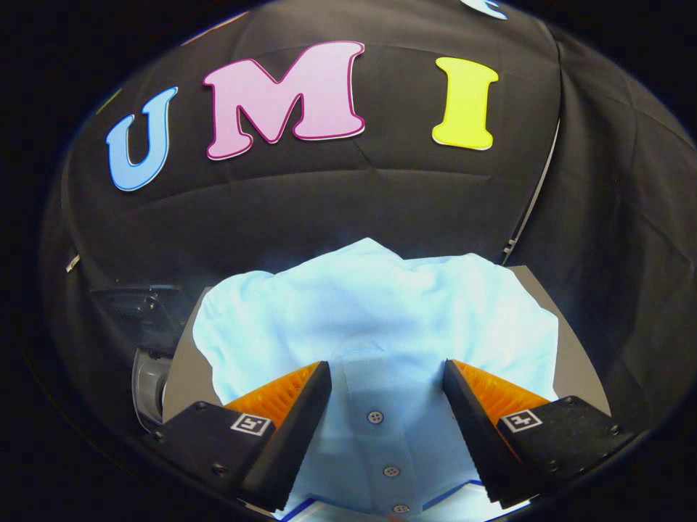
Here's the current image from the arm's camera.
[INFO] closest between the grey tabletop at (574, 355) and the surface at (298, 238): The grey tabletop at (574, 355).
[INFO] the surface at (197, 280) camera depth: 666 mm.
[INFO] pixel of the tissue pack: Tissue pack not found.
